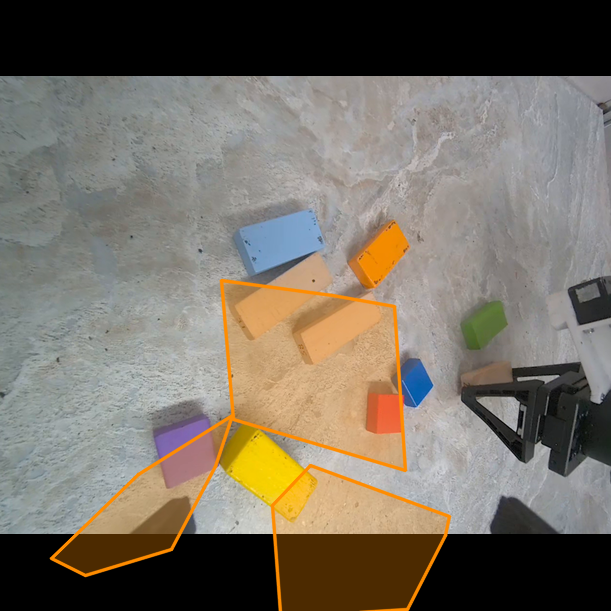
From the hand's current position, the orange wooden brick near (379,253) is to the right.
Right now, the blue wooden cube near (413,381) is 207 millimetres from the gripper tips.
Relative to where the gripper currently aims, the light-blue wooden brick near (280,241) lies 41 millimetres to the left and 37 millimetres up.
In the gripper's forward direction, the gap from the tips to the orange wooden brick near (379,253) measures 214 millimetres.
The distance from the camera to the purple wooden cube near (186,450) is 188 millimetres.
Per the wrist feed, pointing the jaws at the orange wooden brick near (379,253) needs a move up.
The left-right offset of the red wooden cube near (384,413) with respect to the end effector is 37 millimetres to the right.
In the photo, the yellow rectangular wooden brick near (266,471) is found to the left of the gripper.
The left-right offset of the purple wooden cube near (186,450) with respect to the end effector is 89 millimetres to the left.
